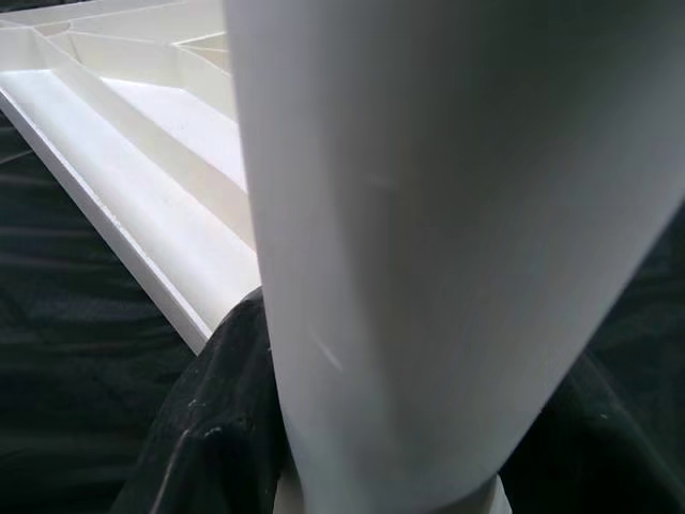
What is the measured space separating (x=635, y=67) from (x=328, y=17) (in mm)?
31

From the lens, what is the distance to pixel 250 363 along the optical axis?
0.06m

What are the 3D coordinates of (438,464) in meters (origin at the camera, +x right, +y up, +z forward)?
(0.013, -0.028, 0.057)

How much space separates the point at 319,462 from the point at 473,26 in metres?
0.06

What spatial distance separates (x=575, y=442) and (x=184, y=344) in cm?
10.5

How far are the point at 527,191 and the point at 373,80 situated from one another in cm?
2.1

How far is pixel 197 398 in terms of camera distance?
0.193 feet

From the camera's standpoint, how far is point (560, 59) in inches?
1.66

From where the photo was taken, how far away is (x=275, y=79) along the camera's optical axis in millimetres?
49

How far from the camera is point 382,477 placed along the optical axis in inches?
2.28

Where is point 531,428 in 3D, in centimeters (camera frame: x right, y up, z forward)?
(2.7, -2.5, 6.1)

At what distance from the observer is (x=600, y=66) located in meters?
0.04

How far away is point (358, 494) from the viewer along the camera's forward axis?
6.0cm

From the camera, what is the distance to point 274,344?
0.205 feet

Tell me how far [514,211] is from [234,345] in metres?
0.04

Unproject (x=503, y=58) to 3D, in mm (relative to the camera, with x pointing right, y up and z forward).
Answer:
(16, 19, 42)

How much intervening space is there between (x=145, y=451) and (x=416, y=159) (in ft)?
0.17

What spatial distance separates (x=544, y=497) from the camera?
6.0cm
